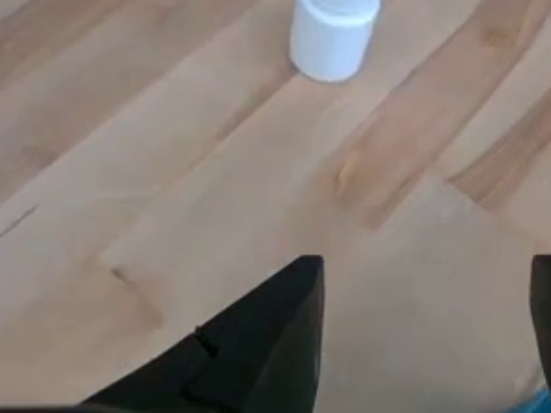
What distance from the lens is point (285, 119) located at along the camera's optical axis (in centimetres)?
31.7

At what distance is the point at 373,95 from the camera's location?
32.6 cm

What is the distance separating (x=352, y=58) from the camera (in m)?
0.311

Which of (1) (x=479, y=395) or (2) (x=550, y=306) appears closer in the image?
(2) (x=550, y=306)

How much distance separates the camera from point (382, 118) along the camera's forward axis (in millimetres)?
322

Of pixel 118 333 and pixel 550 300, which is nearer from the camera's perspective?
pixel 550 300

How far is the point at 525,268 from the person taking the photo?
11.57 inches

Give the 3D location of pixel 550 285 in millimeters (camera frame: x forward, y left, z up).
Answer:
(88, -42, -12)

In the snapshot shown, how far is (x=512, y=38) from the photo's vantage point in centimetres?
34.9

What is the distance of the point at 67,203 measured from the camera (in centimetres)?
29.3

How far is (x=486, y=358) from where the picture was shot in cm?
27.6

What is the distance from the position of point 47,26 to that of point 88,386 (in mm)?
181

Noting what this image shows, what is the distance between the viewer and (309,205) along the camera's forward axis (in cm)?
29.9

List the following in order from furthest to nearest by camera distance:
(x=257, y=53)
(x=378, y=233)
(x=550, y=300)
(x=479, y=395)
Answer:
(x=257, y=53), (x=378, y=233), (x=479, y=395), (x=550, y=300)

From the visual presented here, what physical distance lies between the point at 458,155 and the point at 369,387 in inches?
5.17

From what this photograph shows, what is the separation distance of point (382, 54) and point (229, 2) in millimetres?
90

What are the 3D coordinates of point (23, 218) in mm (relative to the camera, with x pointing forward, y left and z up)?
(289, 109, -5)

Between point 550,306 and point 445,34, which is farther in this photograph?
point 445,34

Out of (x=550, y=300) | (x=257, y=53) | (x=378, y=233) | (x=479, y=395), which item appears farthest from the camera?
(x=257, y=53)

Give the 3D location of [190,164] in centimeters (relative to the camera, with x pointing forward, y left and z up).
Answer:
(30.4, 3.9, 2.1)

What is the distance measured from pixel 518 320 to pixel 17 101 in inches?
10.38

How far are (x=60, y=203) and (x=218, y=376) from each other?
0.243 meters

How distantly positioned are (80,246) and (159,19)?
0.129 m
